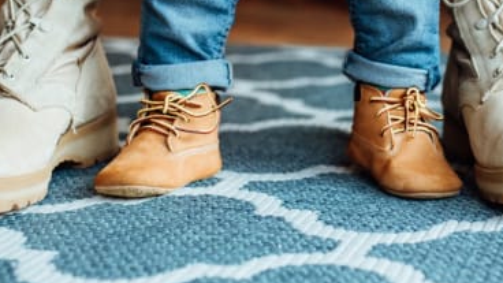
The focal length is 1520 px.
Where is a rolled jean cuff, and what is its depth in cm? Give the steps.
Position in the image: (182, 75)
Endpoints: (131, 75), (230, 74)
Span in pixels = sqrt((230 - 131)^2 + (75 - 74)^2) = 99 px
Physical span ≈ 8.1 cm
Depth = focal length * physical span / span in pixels = 1520 * 8.1 / 99 = 124.4 cm
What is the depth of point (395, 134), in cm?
124.2
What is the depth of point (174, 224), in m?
1.135
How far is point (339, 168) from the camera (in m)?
1.298
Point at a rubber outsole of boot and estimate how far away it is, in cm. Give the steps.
Position in the image: (142, 189)
Endpoints: (97, 192), (218, 172)
Span in pixels = sqrt((218 - 97)^2 + (192 - 172)^2) = 123 px
Physical span ≈ 9.5 cm
Depth = focal length * physical span / span in pixels = 1520 * 9.5 / 123 = 117.4 cm
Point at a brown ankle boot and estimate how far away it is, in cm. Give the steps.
Position in the image: (167, 145)
Endpoints: (104, 194), (230, 99)
Span in pixels = sqrt((230 - 104)^2 + (194 - 99)^2) = 158 px
Physical span ≈ 12.8 cm
Depth = focal length * physical span / span in pixels = 1520 * 12.8 / 158 = 123.1 cm
